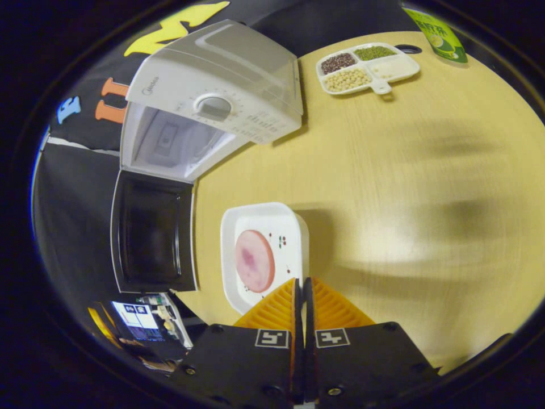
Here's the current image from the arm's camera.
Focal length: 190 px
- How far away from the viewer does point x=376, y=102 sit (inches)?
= 6.4
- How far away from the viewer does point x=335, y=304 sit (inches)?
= 3.7
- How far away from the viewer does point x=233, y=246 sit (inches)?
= 9.7
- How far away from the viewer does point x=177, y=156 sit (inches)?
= 18.4
